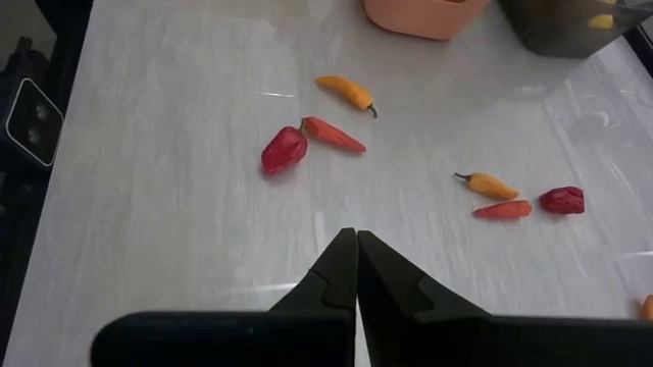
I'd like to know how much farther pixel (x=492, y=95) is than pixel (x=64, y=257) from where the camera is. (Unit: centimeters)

17.7

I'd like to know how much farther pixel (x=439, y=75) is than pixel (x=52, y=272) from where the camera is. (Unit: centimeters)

17.1

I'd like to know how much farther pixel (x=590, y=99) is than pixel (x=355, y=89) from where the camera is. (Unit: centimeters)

12.1

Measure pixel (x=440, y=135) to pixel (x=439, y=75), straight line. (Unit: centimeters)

8.1

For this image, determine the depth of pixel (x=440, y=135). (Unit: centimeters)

32.3

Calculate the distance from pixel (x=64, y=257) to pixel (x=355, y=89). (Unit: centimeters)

24.9

